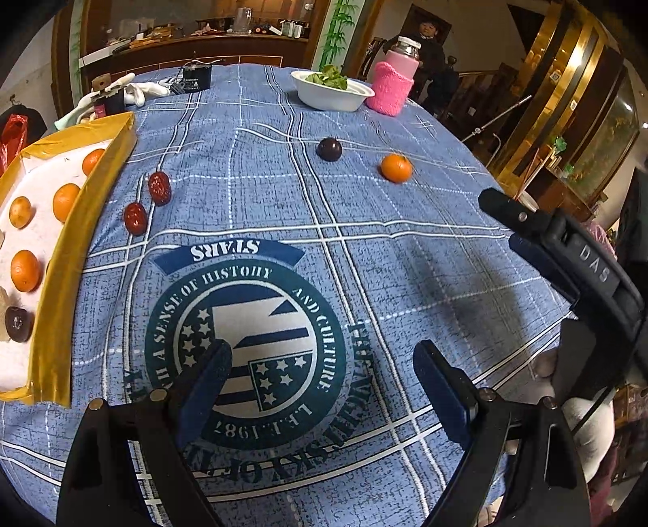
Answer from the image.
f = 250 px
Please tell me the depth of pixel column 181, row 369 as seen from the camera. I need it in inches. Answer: 4.5 in
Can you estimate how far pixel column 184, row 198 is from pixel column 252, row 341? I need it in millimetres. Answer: 134 mm
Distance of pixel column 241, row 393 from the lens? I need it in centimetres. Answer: 11.7 cm
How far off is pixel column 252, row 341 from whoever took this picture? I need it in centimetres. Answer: 13.6 cm
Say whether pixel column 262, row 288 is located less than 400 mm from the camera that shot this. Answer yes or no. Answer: Yes
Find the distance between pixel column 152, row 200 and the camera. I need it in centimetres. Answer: 17.0 cm
